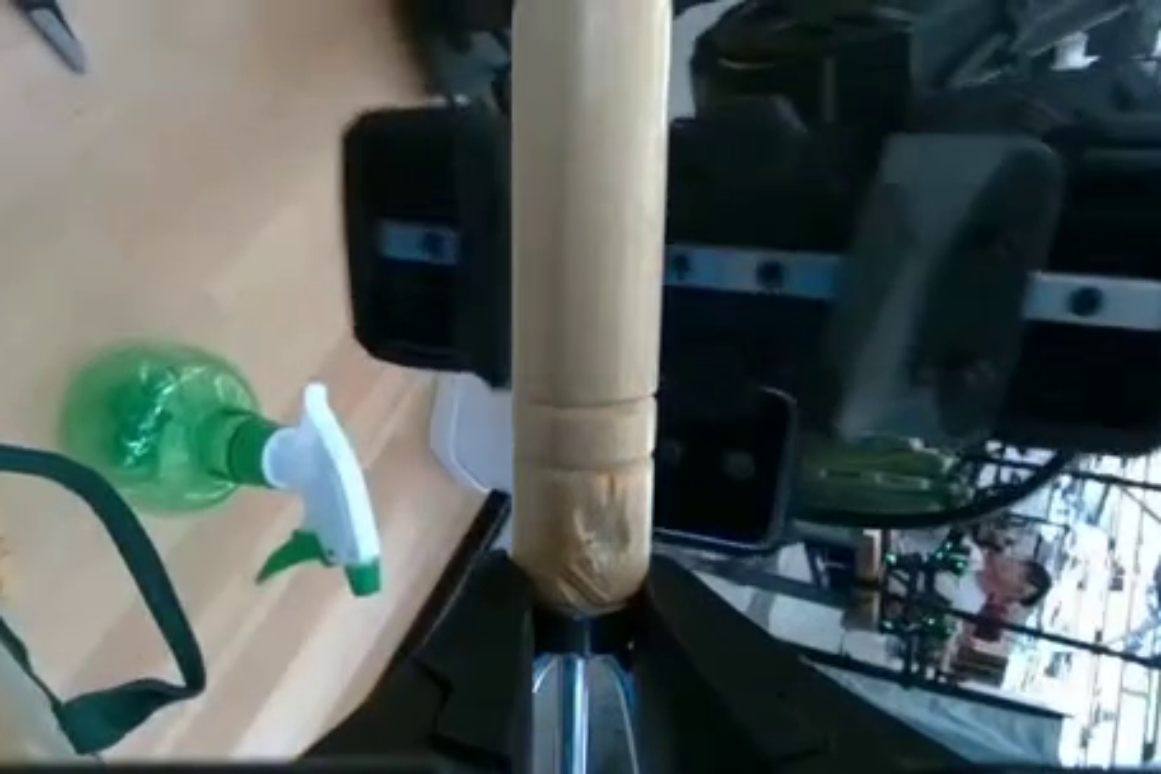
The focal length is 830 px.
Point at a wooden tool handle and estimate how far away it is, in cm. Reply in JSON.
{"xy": [589, 42], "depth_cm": 8.0}
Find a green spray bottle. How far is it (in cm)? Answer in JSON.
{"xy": [164, 423], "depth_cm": 41.1}
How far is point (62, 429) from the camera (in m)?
0.400
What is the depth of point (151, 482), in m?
0.420
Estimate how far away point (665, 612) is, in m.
0.086
